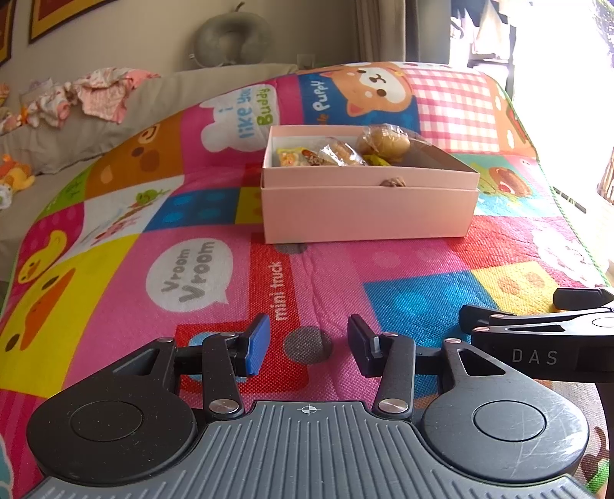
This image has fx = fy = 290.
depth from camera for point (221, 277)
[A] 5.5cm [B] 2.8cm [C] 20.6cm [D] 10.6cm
C
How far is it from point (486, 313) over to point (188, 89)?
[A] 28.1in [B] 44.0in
B
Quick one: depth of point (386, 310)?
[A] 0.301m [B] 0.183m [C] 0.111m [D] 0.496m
B
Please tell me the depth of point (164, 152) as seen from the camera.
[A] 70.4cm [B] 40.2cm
B
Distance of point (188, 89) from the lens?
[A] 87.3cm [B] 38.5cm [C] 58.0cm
A
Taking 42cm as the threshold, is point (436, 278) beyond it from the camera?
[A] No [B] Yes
A
